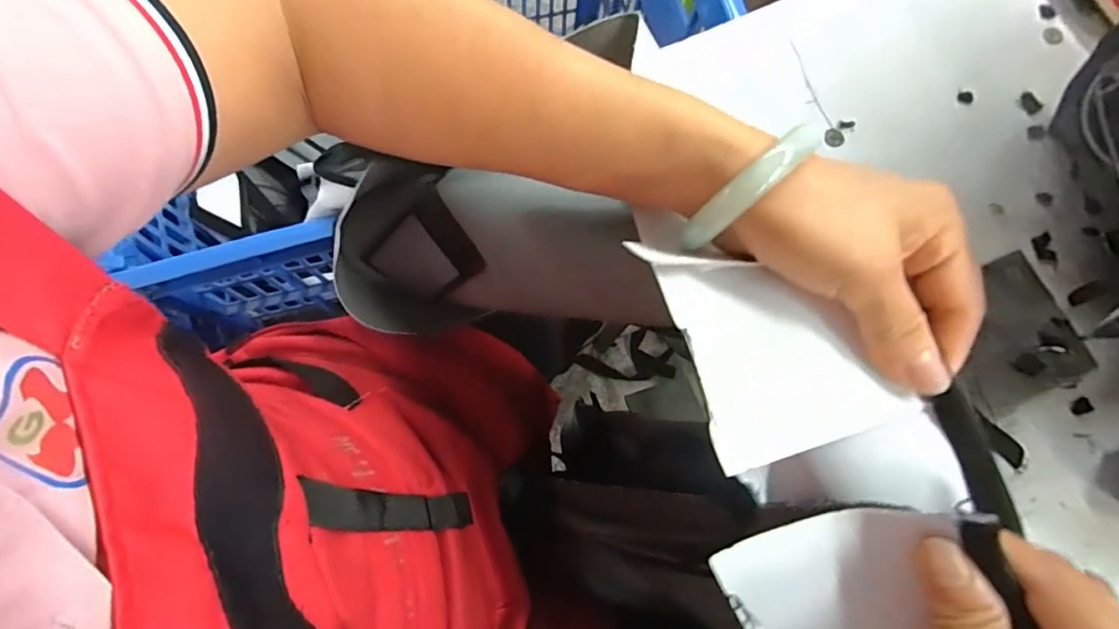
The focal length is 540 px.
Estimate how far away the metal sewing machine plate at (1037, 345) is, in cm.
37.1
